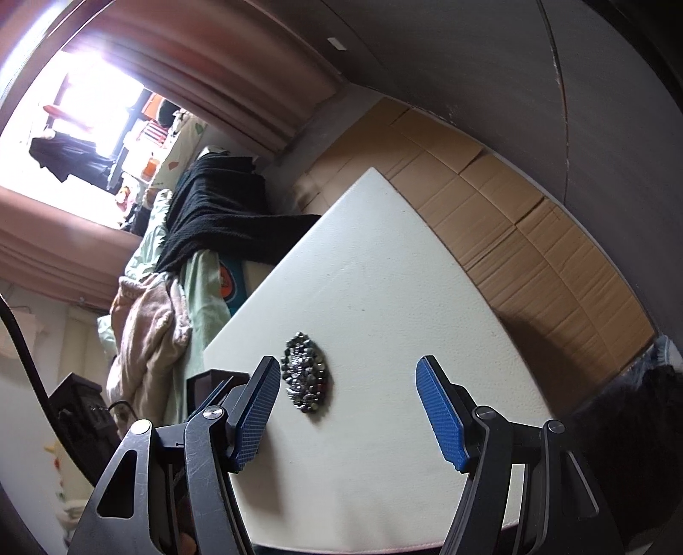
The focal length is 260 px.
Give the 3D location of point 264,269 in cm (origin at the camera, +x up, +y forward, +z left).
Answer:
(7.9, 82.2, 26.1)

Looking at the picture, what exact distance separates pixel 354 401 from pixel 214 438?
0.168 meters

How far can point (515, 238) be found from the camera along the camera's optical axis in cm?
53.8

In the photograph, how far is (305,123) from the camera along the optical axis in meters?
1.315

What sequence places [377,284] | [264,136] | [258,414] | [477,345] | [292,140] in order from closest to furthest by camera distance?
[258,414] → [477,345] → [377,284] → [264,136] → [292,140]

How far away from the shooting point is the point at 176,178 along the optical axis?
1291 millimetres

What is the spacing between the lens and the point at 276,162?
145.2 cm

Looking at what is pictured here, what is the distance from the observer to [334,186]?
1.022 meters

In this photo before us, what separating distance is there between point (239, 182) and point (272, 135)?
0.499 m

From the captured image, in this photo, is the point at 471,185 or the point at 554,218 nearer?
the point at 554,218

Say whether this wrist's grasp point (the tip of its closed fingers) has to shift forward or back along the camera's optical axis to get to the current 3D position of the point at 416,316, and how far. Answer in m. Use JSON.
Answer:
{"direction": "forward", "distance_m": 0.072}

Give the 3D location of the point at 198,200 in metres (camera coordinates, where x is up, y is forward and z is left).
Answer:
(0.333, 0.794, 0.526)

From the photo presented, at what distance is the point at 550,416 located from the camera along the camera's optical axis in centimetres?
11.4

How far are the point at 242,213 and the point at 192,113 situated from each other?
2.606 feet

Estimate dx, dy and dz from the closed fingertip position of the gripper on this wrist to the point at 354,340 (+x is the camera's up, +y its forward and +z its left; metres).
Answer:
(-0.006, 0.107, -0.007)

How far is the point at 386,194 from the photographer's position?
0.249m

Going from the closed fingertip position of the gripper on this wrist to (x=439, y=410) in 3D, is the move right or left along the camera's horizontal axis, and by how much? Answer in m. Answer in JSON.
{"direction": "right", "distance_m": 0.032}

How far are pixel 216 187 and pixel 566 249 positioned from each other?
1181 mm

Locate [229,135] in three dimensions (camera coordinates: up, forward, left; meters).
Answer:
(0.868, 1.156, 0.634)

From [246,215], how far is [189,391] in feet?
2.080

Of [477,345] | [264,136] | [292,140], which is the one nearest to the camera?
[477,345]

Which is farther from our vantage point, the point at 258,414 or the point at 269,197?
the point at 269,197

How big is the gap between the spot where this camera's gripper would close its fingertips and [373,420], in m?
0.103

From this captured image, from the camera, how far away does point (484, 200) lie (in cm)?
60.9

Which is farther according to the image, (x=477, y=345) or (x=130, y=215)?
(x=130, y=215)

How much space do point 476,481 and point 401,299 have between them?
17.5 centimetres

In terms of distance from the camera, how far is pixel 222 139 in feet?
4.056
